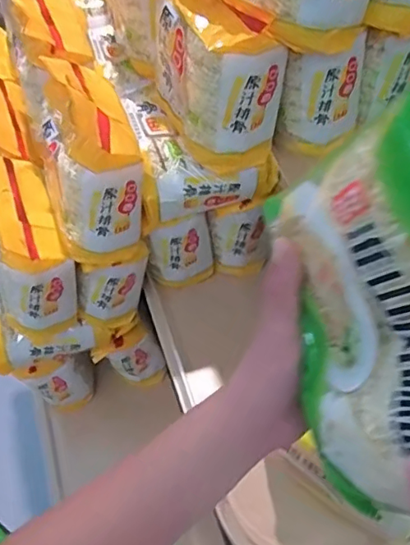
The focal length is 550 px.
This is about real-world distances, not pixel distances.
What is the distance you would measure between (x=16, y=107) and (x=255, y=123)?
43.6cm

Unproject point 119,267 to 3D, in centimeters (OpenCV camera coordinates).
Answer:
(-11.6, -0.7, 74.8)

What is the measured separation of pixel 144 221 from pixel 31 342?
27.7 centimetres

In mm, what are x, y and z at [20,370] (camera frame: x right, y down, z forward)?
(-301, 160, 896)

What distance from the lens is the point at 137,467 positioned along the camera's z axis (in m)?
0.390

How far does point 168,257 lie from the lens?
2.605 feet

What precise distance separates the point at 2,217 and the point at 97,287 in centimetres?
16.6

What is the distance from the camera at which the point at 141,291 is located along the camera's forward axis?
0.841 meters

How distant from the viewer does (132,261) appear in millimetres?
749

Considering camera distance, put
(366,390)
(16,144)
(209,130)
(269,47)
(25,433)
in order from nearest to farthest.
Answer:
1. (366,390)
2. (269,47)
3. (209,130)
4. (16,144)
5. (25,433)

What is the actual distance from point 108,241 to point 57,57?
0.238 meters

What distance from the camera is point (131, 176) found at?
24.76 inches

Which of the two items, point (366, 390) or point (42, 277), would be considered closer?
point (366, 390)

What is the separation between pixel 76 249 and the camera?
0.715 meters

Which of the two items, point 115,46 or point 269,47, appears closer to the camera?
point 269,47

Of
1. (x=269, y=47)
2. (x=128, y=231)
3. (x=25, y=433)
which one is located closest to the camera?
(x=269, y=47)

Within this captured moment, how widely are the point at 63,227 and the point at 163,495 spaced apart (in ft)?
1.392

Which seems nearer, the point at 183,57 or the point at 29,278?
the point at 183,57

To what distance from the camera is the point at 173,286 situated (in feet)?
2.787

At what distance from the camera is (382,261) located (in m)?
0.266

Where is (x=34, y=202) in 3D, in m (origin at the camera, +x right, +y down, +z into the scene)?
(-0.240, -0.099, 0.773)

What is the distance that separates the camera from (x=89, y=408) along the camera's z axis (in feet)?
3.419

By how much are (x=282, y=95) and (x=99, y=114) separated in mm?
211
